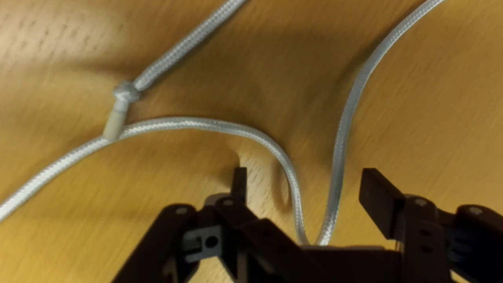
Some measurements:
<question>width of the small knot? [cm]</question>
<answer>roughly 1.0 cm</answer>
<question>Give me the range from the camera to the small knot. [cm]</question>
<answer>14.4 cm from the camera.</answer>
